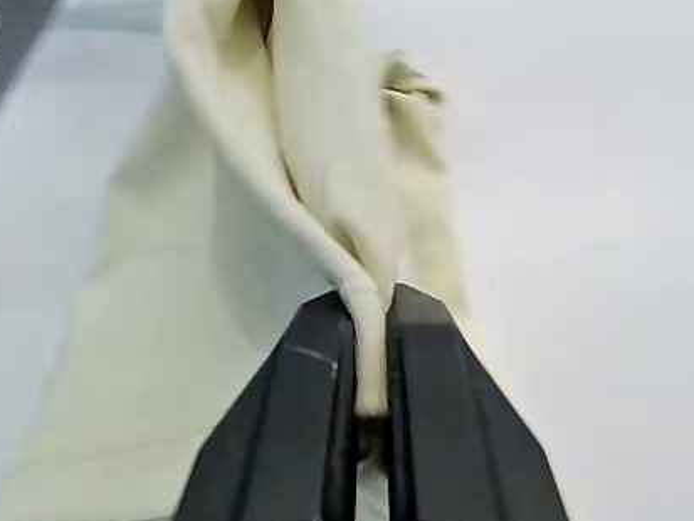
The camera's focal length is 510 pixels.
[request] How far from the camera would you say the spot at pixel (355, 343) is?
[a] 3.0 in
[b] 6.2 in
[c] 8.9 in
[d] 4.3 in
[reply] a
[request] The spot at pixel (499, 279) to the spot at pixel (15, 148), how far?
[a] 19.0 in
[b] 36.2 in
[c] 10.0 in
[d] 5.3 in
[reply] c
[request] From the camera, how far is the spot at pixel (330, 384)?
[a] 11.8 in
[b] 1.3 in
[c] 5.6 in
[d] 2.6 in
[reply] d
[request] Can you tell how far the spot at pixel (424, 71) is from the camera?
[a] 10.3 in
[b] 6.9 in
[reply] a
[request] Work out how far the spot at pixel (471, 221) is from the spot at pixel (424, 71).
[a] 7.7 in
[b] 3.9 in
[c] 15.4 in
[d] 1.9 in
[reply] b
